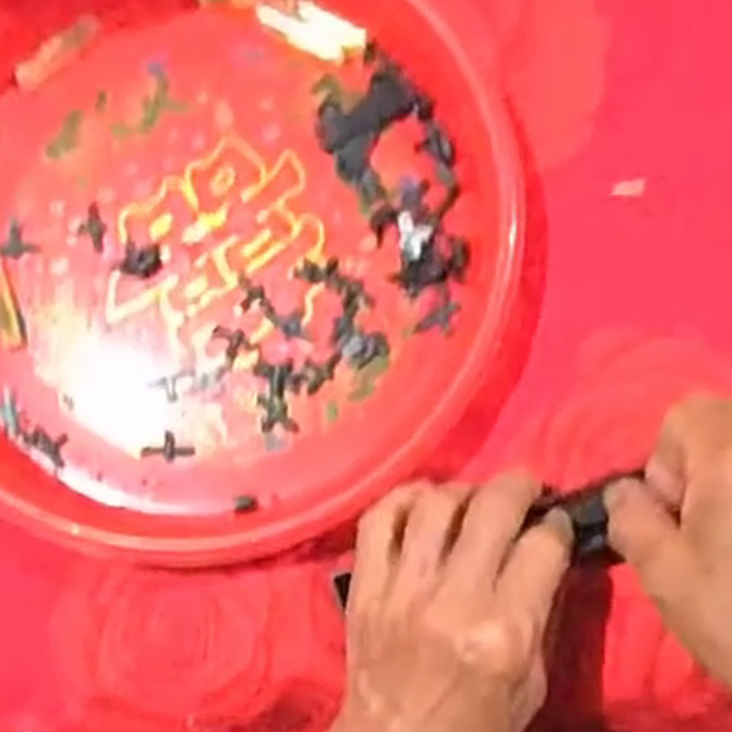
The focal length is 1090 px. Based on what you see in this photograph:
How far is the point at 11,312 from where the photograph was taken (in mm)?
461

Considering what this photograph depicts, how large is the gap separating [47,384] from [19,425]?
0.020m

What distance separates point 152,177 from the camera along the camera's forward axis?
1.537 feet

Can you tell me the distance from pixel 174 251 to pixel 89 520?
0.115 metres

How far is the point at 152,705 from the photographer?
0.423 meters

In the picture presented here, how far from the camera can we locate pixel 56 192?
0.473 meters

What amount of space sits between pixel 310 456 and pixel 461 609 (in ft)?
0.384

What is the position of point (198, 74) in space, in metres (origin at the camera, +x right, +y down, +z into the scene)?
(-0.069, -0.117, 0.479)

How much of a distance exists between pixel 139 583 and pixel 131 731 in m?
0.062

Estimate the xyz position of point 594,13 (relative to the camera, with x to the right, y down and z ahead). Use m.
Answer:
(0.092, -0.138, 0.470)

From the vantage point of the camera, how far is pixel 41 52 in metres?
0.483

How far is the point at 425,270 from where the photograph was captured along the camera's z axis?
44.9 centimetres

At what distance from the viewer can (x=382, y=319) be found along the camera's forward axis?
446mm

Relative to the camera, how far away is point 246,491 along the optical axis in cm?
43.6

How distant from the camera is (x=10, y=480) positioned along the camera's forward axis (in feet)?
1.463

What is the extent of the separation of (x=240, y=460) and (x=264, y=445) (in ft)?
0.037

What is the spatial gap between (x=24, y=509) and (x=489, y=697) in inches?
8.37

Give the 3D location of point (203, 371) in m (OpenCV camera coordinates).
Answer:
(-0.065, 0.004, 0.446)
